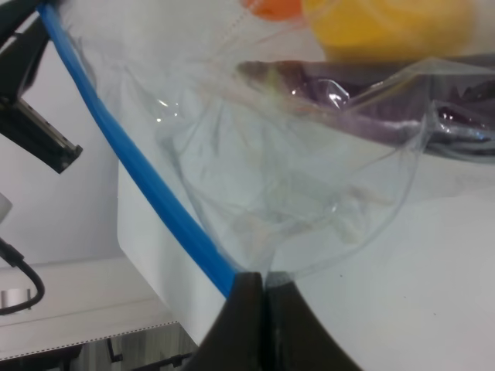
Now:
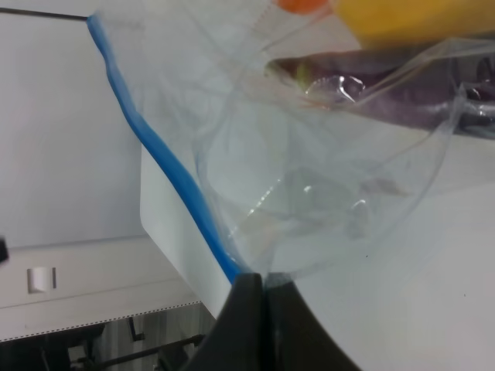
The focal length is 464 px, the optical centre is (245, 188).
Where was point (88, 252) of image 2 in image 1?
[64, 272]
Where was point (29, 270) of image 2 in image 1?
[3, 292]
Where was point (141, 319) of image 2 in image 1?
[120, 340]
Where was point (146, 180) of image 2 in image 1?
[123, 198]
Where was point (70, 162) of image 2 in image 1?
[45, 181]
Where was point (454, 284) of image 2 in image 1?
[423, 297]
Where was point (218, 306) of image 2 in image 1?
[195, 324]
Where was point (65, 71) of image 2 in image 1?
[40, 89]
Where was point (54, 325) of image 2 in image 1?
[29, 348]
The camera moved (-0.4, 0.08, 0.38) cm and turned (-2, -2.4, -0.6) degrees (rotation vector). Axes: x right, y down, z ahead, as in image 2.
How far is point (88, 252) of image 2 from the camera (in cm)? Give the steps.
Same point in image 1: (64, 272)
Lens distortion: small
Without the rotation = (64, 272) rotated by (2, 2.4, 0.6) degrees = (86, 252)
Parallax in x = 86 − 88 = -2 px, too small to triangulate
Depth by eye ≈ 139.6 cm
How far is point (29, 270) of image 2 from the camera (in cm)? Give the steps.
Same point in image 1: (3, 292)
Lens distortion: small
Without the rotation = (3, 292) rotated by (2, 2.4, 0.6) degrees = (28, 271)
Parallax in x = 28 − 29 = -1 px, too small to triangulate
Depth by eye ≈ 133.5 cm
